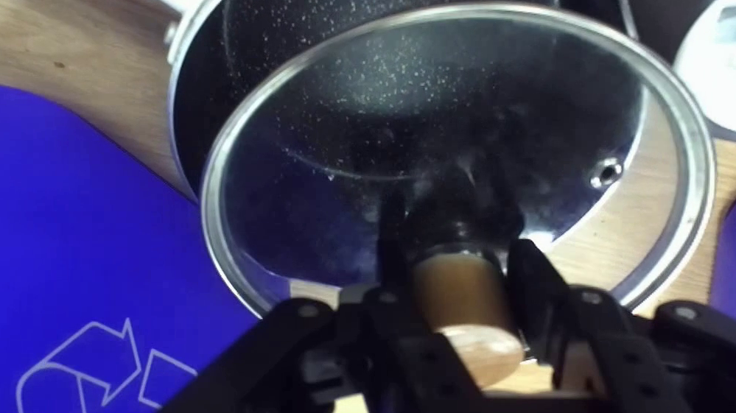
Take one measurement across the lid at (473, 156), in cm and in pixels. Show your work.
True span ≈ 14.4 cm
Endpoints: (208, 162), (711, 151)
Apparent span = sqrt((711 - 208)^2 + (162 - 151)^2) = 503 px
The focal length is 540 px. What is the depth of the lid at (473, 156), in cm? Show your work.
Depth = focal length * true span / apparent span = 540 * 14.4 / 503 = 15.5 cm
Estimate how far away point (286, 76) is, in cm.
14.0
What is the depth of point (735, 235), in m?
0.328
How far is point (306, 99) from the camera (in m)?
0.152
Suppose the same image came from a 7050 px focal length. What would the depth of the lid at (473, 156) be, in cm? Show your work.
Depth = focal length * true span / apparent span = 7050 * 14.4 / 503 = 201.8 cm
